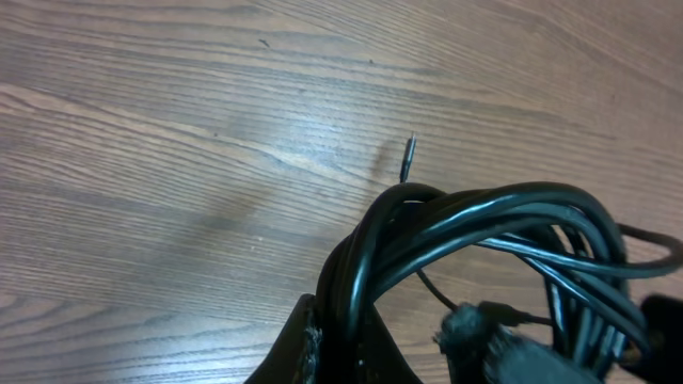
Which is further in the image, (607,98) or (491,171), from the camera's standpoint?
(607,98)

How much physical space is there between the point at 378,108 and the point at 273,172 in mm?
121

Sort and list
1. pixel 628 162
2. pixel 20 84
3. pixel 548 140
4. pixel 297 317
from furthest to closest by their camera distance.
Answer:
pixel 628 162 → pixel 548 140 → pixel 20 84 → pixel 297 317

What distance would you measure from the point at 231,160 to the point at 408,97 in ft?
0.609

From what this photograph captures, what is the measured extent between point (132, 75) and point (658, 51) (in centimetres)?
61.3

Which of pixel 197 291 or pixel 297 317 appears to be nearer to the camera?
pixel 297 317

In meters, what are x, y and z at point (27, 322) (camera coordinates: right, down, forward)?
(-0.253, 0.104, 0.275)

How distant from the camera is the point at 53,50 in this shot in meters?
0.271

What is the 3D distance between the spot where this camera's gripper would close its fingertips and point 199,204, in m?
0.246

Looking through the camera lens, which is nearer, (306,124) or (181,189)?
(181,189)

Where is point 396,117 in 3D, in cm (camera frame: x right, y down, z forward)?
(5.5, -7.6, 35.2)

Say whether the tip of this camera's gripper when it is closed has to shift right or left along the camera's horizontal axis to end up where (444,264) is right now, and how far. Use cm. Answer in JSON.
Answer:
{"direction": "right", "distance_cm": 11.1}

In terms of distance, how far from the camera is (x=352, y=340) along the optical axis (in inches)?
3.05

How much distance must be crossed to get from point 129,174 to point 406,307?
292 mm

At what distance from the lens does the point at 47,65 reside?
0.887 feet

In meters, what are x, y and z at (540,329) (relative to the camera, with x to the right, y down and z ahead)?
(0.244, 0.168, 0.424)

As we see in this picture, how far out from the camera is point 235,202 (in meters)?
0.314

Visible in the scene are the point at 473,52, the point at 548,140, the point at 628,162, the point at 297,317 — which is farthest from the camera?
the point at 628,162

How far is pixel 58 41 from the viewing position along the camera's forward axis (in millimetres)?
271

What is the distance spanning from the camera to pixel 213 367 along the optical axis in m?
0.316

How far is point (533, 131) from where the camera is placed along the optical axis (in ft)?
1.307

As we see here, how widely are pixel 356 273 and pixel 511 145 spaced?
1.210ft

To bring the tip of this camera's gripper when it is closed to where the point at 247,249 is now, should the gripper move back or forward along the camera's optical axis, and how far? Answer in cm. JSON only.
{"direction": "forward", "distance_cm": 22.3}

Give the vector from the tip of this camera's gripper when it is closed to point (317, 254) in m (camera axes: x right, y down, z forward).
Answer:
(-0.023, 0.026, 0.241)

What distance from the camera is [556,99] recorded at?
406mm

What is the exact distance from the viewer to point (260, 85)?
31.4 cm

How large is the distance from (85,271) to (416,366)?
33.0 cm
